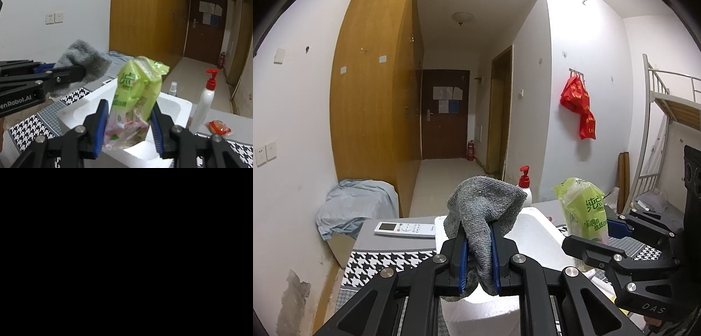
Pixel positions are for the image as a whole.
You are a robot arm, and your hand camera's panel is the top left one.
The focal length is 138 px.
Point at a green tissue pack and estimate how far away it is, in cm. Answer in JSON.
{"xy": [139, 88], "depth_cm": 9.6}
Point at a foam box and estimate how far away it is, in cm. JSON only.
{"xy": [128, 162], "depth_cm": 12.7}
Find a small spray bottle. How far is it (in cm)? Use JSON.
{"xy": [172, 88], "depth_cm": 38.7}
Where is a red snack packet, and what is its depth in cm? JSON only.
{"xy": [218, 127], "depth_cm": 33.3}
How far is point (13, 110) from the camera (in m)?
0.07
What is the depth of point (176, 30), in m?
2.30
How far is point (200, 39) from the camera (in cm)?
332.9
